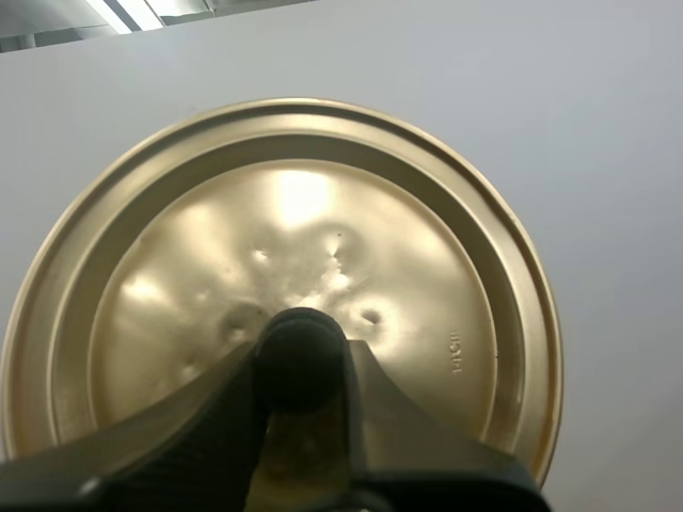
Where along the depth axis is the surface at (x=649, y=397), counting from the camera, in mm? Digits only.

424

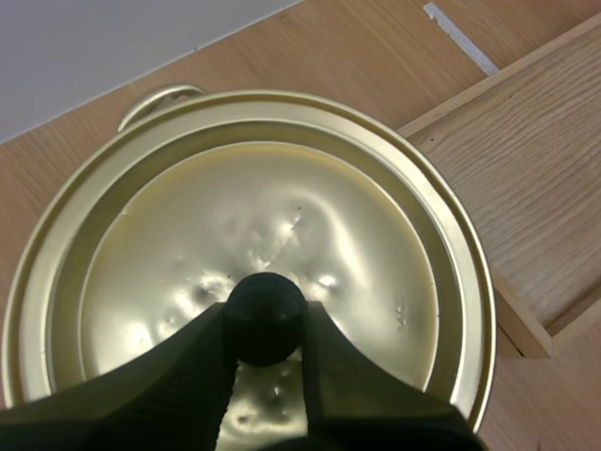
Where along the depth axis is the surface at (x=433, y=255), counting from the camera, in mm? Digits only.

147

